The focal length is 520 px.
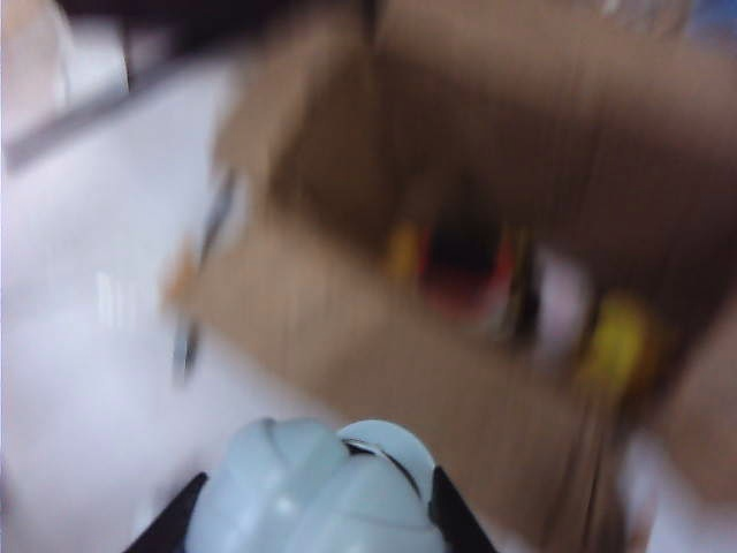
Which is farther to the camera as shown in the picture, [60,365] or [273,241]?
[60,365]

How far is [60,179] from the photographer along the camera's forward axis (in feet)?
1.45

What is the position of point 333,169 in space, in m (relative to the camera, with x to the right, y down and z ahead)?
(-0.022, -0.055, 0.274)

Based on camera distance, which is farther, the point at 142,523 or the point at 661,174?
the point at 142,523

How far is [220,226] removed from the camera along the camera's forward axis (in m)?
0.40

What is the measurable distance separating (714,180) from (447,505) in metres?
0.18

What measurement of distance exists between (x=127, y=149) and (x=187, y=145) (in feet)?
0.17

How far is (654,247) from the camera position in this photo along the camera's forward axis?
24.6cm

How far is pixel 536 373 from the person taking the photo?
178 millimetres

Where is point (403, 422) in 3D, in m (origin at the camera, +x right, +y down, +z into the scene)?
(0.010, 0.053, 0.190)

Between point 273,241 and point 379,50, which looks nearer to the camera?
point 273,241

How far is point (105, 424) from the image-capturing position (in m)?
0.32

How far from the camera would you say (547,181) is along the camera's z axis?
0.26 metres

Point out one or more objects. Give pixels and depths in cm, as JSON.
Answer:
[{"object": "paper box", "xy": [461, 347], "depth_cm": 18.8}, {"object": "doll", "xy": [317, 490], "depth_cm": 7.3}]

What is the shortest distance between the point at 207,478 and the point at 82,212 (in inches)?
15.62

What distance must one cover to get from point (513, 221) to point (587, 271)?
4.8 centimetres

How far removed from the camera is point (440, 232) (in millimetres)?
320

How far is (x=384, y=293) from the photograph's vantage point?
0.20m
